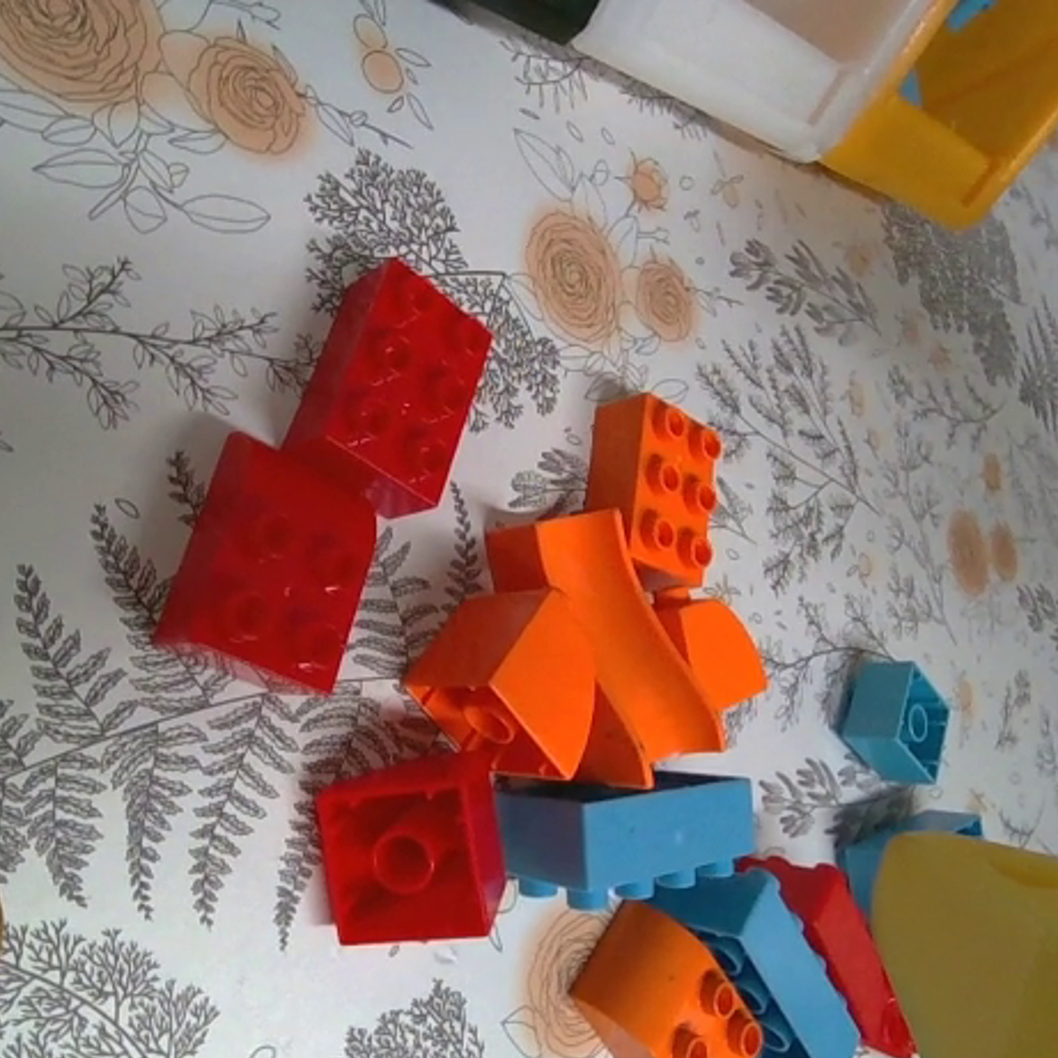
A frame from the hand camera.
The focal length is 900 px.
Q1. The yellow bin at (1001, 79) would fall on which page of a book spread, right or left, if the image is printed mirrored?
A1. Left.

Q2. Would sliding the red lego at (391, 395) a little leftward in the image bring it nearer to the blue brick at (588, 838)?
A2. No.

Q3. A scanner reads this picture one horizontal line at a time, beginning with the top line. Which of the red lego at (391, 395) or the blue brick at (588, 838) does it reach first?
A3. The red lego.

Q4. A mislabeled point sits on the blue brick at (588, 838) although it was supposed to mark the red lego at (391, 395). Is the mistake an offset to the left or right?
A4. Right.

